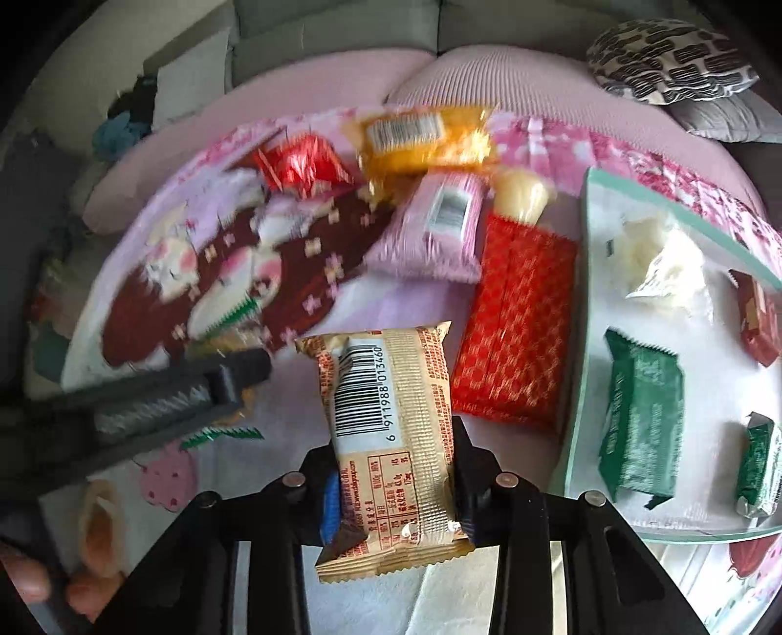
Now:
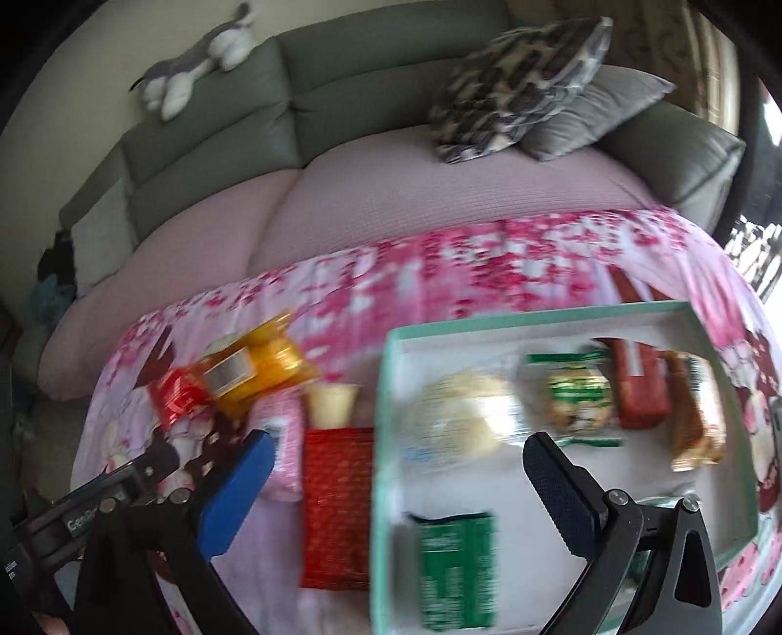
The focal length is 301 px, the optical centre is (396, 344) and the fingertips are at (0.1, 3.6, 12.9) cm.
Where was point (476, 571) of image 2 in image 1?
[675, 416]
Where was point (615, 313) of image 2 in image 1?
[748, 260]
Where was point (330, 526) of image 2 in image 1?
[503, 330]
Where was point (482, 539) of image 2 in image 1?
[679, 380]
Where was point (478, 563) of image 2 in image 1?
[677, 407]
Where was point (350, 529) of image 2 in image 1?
[526, 342]
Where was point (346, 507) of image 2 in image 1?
[526, 314]
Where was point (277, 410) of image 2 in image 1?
[461, 185]
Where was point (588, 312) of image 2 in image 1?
[733, 245]
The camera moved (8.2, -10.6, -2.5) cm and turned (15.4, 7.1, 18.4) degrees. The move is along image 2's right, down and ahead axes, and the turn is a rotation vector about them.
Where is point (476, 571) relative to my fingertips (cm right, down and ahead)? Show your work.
Match in image 1: (675, 416)
Lens distortion: too large to triangulate
Depth ≈ 12.6 cm
Right of the camera ≈ 4.4 cm
Down from the camera ≈ 12.5 cm
Offset = (right, down, depth) − fingertips = (4.4, 12.5, 12.6) − (0.1, 3.6, 12.9) = (4.3, 8.9, -0.3) cm
Between the fingers? no
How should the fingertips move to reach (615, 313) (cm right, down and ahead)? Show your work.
Match in image 1: (748, 260)
Lens distortion: too large to triangulate
Depth ≈ 20.4 cm
Right of the camera ≈ 18.5 cm
Down from the camera ≈ -2.6 cm
Offset = (right, down, depth) − fingertips = (18.5, -2.6, 20.4) − (0.1, 3.6, 12.9) = (18.4, -6.2, 7.5) cm
Between the fingers? no
